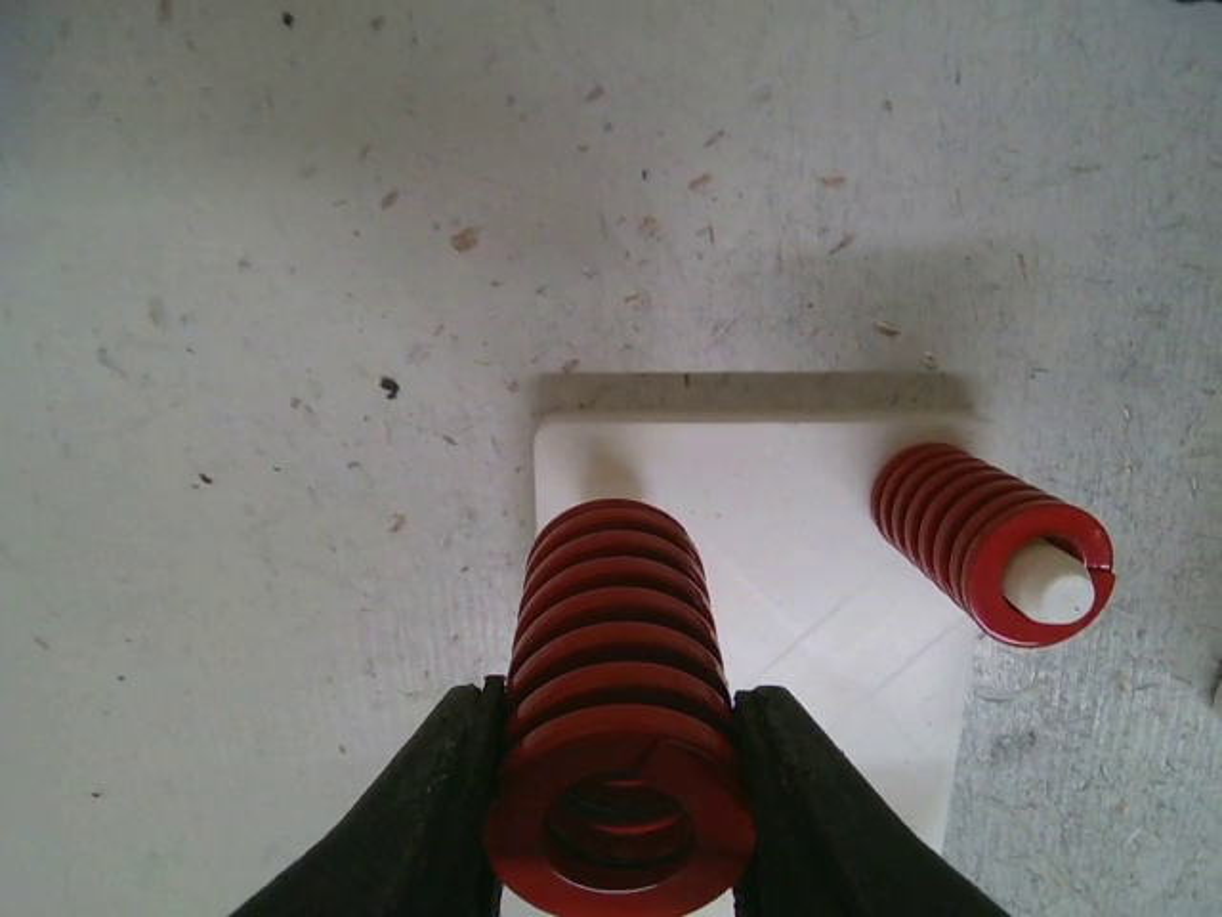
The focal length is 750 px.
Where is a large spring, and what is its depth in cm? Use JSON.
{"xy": [615, 633], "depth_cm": 9.3}
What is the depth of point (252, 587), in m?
0.205
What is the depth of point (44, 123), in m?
0.175
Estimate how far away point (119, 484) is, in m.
0.196
